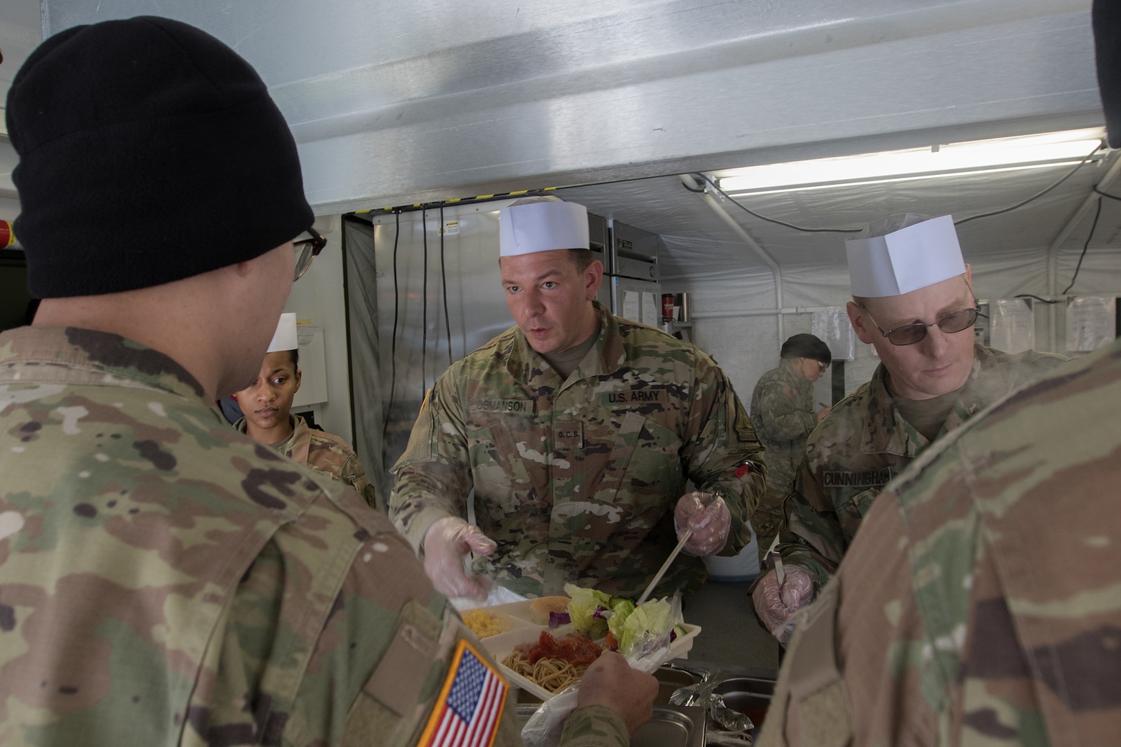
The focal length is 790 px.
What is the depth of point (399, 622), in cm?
57.0
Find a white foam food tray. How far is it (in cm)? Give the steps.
Location: (533, 634)
Opposite edges: (482, 640), (690, 640)
Apparent size = 690 - 482 = 208 px
True size ≈ 29.4 cm
Depth = focal length × true size / apparent size = 790 × 29.4 / 208 = 111.7 cm
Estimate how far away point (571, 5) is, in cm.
86.1
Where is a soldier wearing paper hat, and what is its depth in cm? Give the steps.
Location: (893, 398)
Opposite edges: (779, 636), (951, 220)
Apparent size = √((951 - 779)² + (636 - 220)²) = 450 px
True size ≈ 71.7 cm
Depth = focal length × true size / apparent size = 790 × 71.7 / 450 = 125.9 cm
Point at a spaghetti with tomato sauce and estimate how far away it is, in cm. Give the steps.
Location: (554, 660)
Opposite edges: (504, 665), (602, 652)
Apparent size = √((602 - 504)² + (665 - 652)²) = 99 px
True size ≈ 13.1 cm
Depth = focal length × true size / apparent size = 790 × 13.1 / 99 = 104.5 cm
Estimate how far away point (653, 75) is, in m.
0.91
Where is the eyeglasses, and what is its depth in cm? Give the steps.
Location: (922, 328)
Opposite edges: (881, 334), (980, 312)
Apparent size = √((980 - 881)² + (334 - 312)²) = 101 px
True size ≈ 15.5 cm
Depth = focal length × true size / apparent size = 790 × 15.5 / 101 = 121.2 cm
